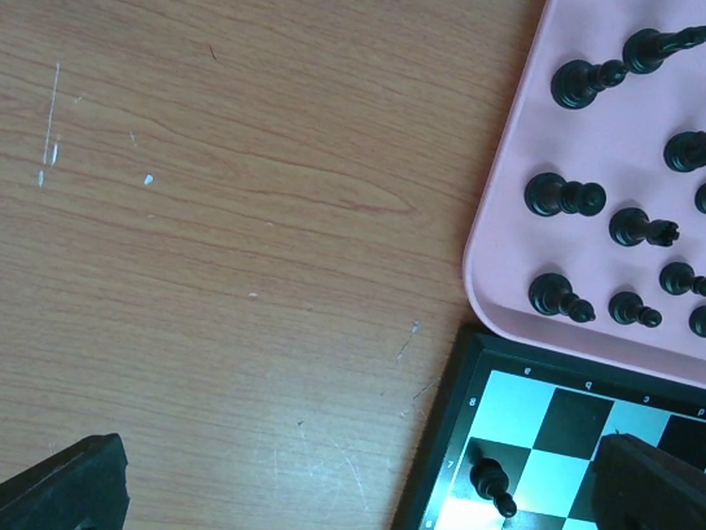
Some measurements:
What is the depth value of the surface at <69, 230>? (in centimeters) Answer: approx. 20.3cm
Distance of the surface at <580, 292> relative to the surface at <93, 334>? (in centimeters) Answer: approx. 21.7cm
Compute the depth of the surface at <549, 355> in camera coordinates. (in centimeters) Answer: approx. 22.5cm
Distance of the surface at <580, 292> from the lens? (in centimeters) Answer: approx. 23.4cm
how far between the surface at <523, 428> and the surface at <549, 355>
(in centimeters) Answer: approx. 3.6cm
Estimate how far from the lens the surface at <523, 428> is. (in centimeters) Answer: approx. 22.8cm
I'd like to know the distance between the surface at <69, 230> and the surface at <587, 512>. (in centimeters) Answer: approx. 26.8cm
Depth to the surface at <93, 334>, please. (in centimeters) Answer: approx. 21.1cm
